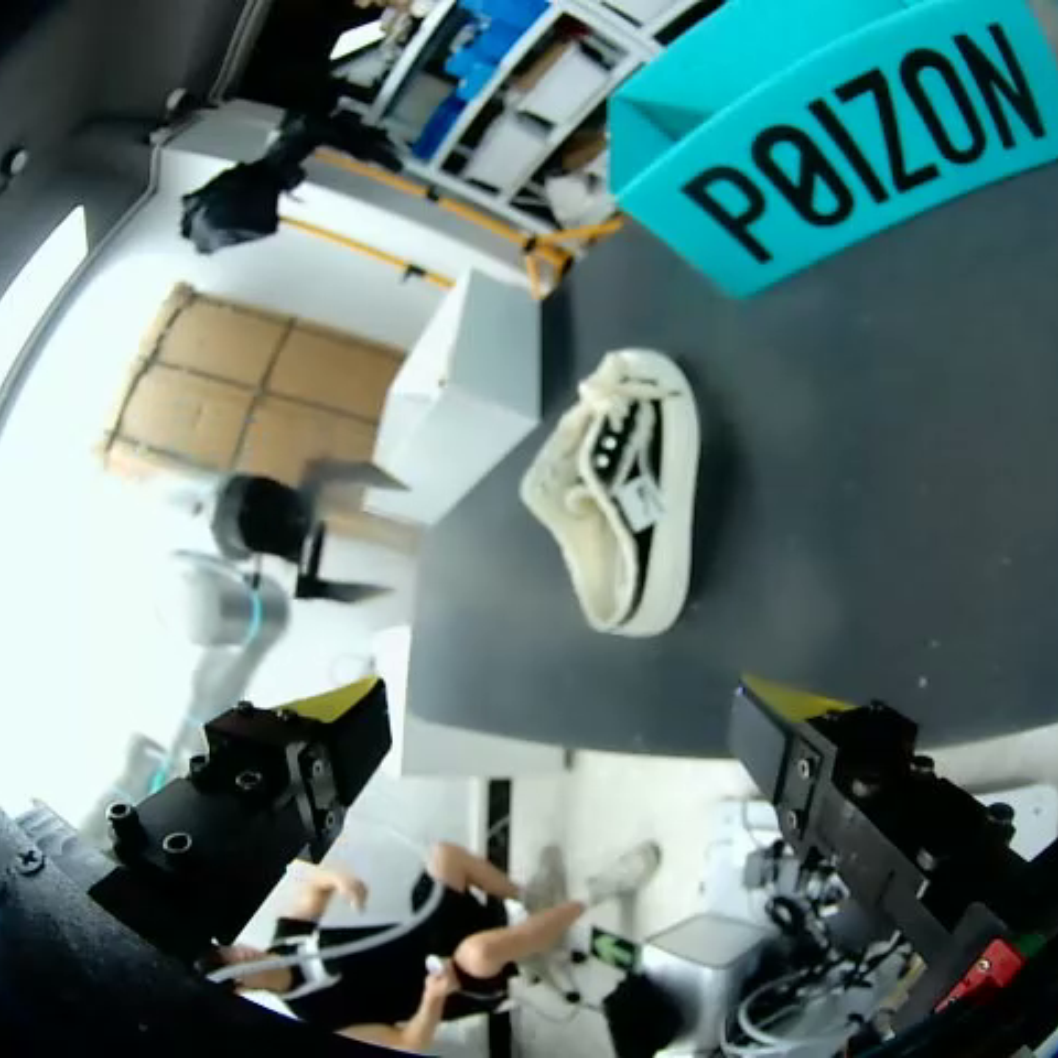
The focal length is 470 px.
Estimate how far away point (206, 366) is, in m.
1.289
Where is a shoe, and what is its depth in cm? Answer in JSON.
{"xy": [609, 486], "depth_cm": 32.9}
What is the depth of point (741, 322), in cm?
36.4
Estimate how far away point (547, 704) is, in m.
0.453
